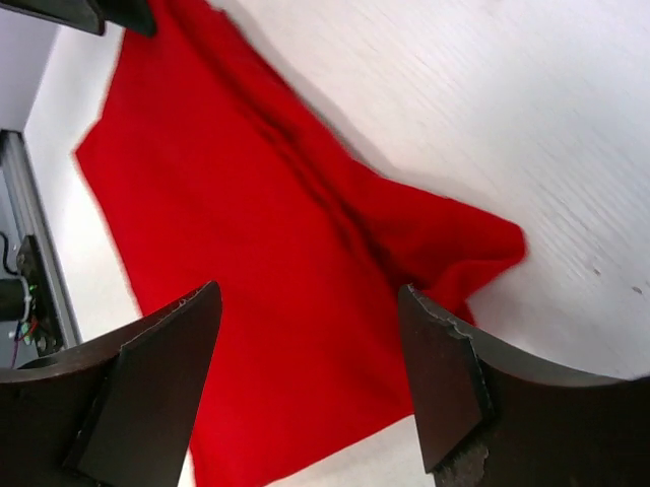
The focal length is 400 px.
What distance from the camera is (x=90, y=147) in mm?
383

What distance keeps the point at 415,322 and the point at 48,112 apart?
0.636m

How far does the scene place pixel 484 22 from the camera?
0.185 metres

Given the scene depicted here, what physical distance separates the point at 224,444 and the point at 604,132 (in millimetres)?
292

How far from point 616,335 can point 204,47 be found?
0.979ft

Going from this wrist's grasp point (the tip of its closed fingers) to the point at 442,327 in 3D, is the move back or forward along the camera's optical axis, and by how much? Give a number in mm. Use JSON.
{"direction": "back", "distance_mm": 50}

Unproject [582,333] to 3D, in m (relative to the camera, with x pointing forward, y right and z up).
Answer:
(0.163, 0.106, -0.035)

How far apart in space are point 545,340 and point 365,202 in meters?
0.105

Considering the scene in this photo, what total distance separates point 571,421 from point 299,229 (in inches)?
7.83

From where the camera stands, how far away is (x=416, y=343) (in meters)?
0.121

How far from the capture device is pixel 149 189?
0.331 meters

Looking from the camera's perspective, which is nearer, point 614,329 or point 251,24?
point 614,329

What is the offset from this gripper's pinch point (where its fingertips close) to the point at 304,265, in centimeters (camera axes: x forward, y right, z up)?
(8.3, -0.6, 0.7)

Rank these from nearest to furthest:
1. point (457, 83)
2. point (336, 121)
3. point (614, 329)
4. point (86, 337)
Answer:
point (614, 329)
point (457, 83)
point (336, 121)
point (86, 337)

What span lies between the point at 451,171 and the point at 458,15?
0.077m

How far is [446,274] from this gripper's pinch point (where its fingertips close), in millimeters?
64

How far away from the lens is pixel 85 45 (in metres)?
0.472

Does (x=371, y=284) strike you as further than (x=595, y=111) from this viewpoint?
Yes

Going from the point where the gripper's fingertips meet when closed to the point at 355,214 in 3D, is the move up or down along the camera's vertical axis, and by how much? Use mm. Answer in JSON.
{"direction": "up", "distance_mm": 35}

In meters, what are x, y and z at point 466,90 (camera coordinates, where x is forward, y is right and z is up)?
(0.191, 0.068, 0.077)

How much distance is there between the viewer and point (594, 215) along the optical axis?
160mm

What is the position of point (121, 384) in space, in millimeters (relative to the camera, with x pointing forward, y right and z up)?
(77, -40, -26)

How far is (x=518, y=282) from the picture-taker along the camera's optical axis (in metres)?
0.178

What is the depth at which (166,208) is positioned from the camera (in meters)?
0.319

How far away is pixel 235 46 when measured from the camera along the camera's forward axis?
0.895ft

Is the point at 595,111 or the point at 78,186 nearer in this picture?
the point at 595,111

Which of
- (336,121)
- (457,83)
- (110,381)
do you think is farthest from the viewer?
(336,121)
